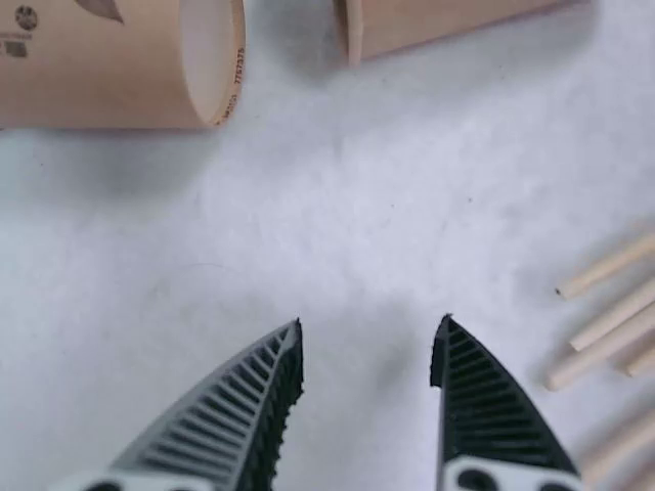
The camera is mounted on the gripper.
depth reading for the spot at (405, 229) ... 168 mm
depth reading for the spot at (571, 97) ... 165 mm
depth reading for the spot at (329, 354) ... 167 mm
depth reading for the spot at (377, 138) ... 175 mm
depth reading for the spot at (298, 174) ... 179 mm
